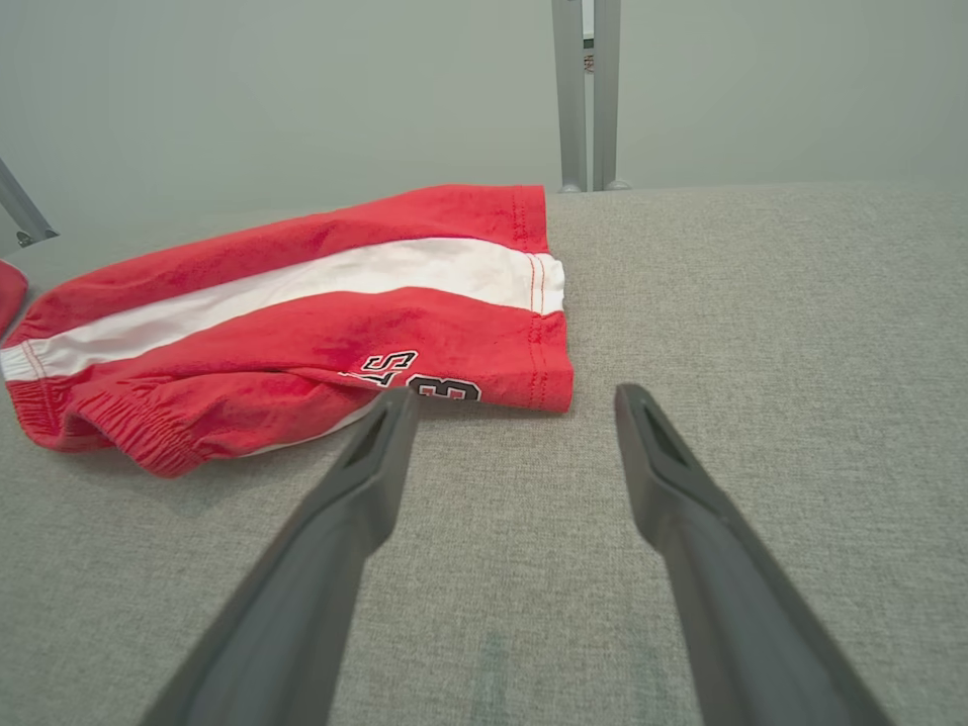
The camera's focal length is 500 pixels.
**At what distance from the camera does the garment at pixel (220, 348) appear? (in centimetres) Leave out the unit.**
23.0

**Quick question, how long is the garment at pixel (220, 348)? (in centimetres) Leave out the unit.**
30.1

